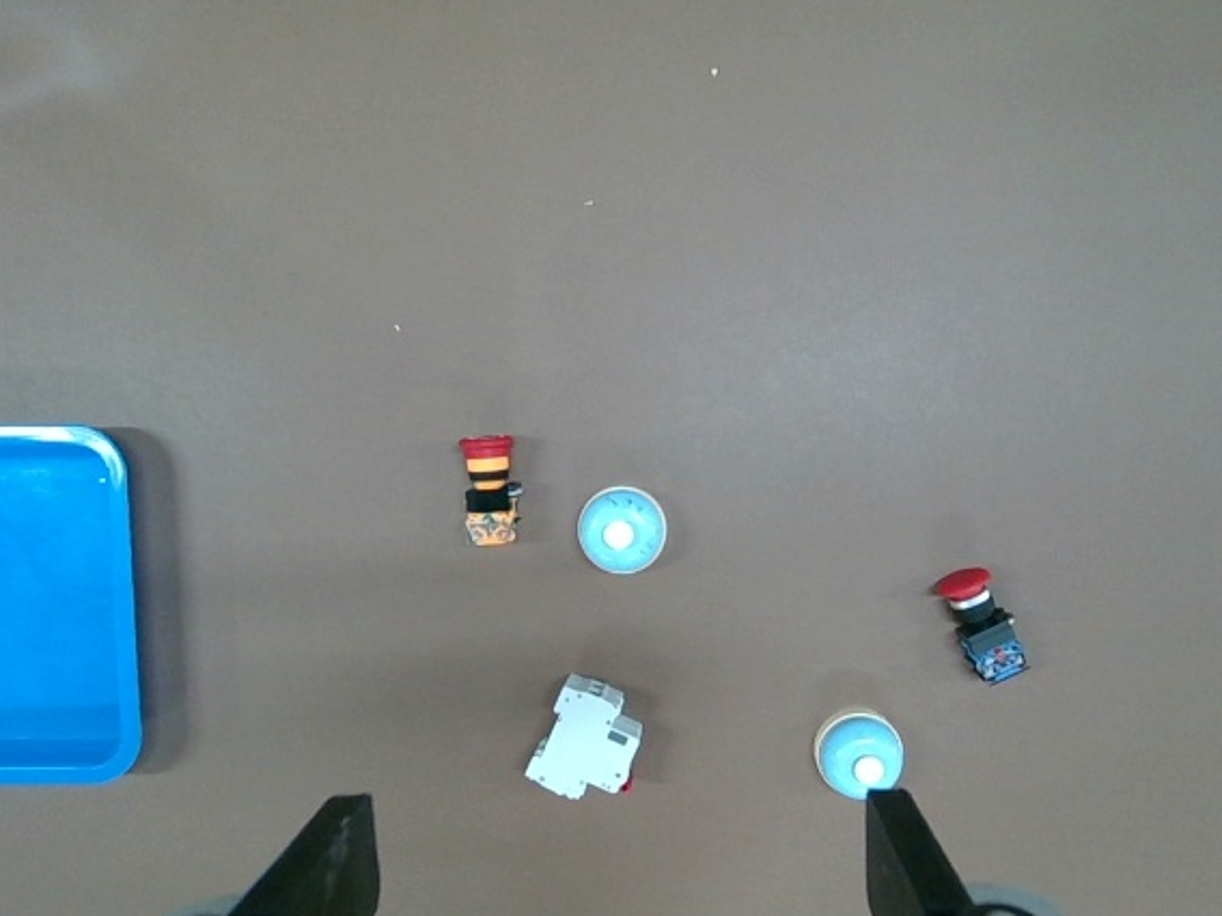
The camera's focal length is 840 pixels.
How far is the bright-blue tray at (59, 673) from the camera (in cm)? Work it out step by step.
Actual span ≈ 26.4 cm
Edge pixels: (61, 427), (61, 783)
Span in pixels = 783 − 427 = 356 px
Distance from the camera = focal length × actual span ÷ span in pixels = 840 × 26.4 ÷ 356 = 62.3 cm
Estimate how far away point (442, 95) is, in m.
0.596
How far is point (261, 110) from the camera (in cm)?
60.0
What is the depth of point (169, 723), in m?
0.636
